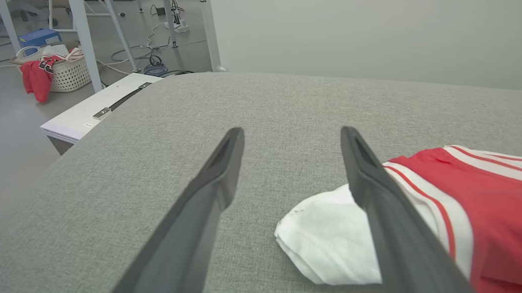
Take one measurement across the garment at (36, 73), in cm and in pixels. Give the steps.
Physical size: about 14.1 cm
Edges: (19, 67), (51, 80)
Size in the image = sqrt((51 - 19)^2 + (80 - 67)^2) = 35 px
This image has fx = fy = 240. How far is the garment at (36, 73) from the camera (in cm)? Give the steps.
Depth = focal length * physical size / size in the image = 240 * 14.1 / 35 = 96.7 cm
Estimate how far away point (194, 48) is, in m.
1.50
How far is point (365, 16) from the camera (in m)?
0.56
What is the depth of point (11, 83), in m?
1.22
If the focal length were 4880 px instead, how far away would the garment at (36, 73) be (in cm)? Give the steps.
Depth = focal length * physical size / size in the image = 4880 * 14.1 / 35 = 1965.9 cm
